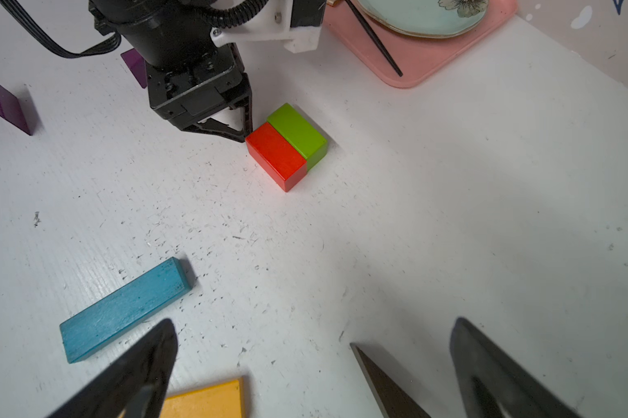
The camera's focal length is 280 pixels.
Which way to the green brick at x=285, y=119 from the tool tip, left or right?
left
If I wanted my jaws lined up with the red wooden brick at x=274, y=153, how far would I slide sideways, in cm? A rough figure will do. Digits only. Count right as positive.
-4
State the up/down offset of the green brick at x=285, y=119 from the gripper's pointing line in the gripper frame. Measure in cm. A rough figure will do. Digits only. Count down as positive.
-1
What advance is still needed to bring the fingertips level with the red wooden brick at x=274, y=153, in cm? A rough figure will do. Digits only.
18
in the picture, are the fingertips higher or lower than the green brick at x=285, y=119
lower
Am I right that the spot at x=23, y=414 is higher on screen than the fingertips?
no
